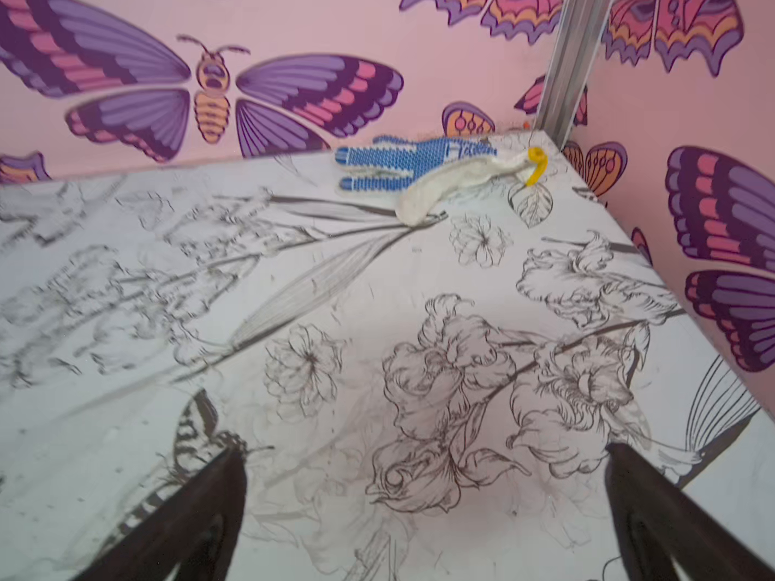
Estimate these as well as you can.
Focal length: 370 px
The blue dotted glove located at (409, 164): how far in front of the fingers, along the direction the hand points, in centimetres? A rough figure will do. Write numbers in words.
thirty-two centimetres
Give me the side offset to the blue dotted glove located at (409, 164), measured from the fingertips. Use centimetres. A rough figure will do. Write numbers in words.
two centimetres to the left
